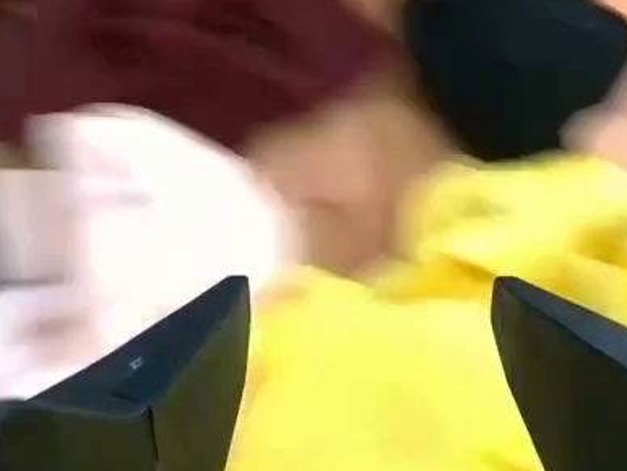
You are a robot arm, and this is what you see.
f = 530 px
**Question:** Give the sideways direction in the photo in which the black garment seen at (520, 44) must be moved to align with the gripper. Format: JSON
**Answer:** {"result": "left"}

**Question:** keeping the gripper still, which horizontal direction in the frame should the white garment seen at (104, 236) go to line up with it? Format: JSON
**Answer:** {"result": "right"}

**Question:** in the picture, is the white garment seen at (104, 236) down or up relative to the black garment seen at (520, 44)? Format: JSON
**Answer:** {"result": "down"}

